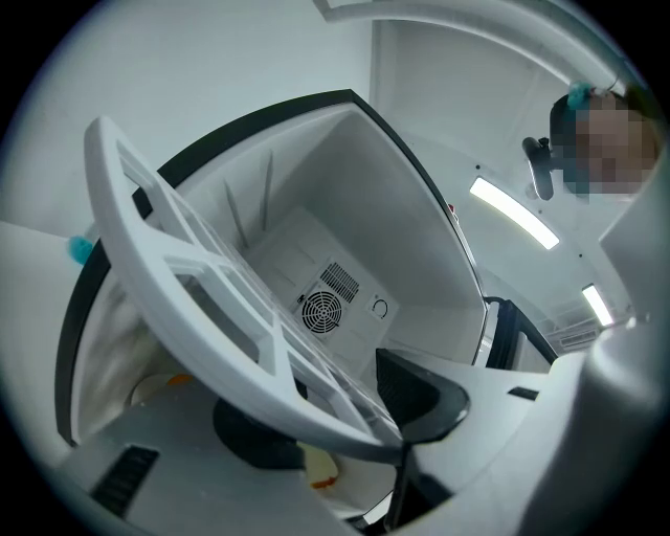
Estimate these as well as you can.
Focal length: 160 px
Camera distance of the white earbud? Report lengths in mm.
white earbud not visible
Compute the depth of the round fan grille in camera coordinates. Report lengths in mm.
284 millimeters
